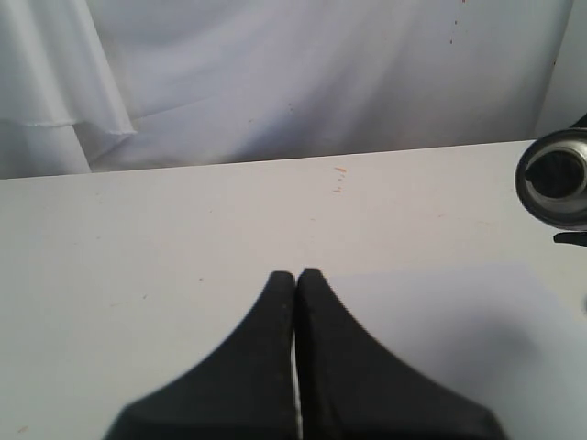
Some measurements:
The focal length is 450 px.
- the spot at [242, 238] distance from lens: 52 cm.
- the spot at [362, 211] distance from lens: 56 cm.
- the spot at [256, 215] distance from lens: 56 cm.
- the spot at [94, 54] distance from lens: 74 cm.
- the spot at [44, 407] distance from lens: 34 cm.
